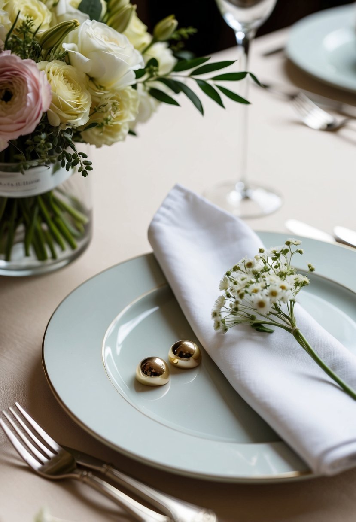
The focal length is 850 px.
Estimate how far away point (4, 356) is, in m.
0.536
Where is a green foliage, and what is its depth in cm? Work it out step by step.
Location: (191, 74)
Opposite edges: (137, 79), (258, 82)
Size in the image = sqrt((258 - 137)**2 + (82 - 79)**2) = 121 px
Real size ~ 8.5 cm
Depth = focal length * real size / size in the image = 850 * 8.5 / 121 = 59.7 cm
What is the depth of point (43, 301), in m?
0.581
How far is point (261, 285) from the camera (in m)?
0.490
